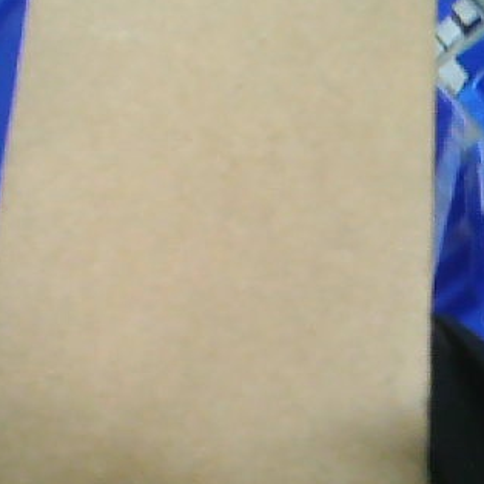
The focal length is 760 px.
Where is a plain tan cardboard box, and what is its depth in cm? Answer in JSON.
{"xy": [201, 384], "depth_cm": 9.0}
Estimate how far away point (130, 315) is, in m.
0.093
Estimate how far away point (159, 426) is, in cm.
9.0
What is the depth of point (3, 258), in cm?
9.6
